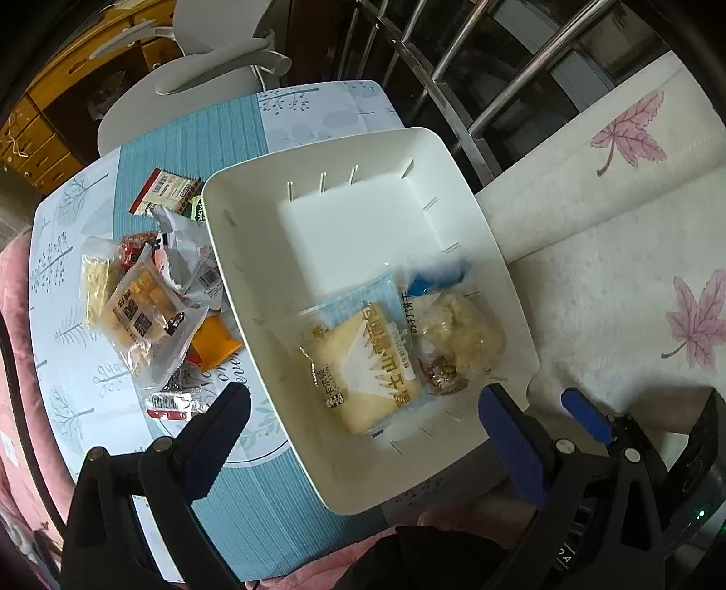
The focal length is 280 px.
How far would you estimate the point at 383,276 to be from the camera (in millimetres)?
284

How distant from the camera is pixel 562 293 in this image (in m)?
0.201

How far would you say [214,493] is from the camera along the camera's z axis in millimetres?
240

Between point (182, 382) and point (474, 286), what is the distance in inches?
13.53

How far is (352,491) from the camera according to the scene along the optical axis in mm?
215

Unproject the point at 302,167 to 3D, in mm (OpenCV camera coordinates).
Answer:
(-59, -141, 253)

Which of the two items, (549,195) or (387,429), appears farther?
(387,429)

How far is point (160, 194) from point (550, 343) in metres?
0.465

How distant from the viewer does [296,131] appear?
1.043 feet

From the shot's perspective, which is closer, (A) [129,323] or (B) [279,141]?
(A) [129,323]

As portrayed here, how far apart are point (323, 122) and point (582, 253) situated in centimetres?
35.4

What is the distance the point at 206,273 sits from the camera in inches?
9.06

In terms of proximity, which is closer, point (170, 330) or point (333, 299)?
point (170, 330)

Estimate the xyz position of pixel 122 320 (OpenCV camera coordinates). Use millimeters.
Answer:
(-222, 11, 189)

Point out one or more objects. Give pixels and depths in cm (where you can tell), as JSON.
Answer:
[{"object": "blue-patterned tablecloth", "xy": [191, 150], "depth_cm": 28.3}, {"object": "clear-wrapped sandwich bread packet", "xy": [363, 368]}, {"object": "pale crumbly snack bag", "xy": [463, 331], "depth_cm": 28.4}]

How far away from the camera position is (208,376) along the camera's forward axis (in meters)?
0.261

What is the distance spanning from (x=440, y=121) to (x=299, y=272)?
12.15 inches

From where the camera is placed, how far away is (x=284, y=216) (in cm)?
29.7
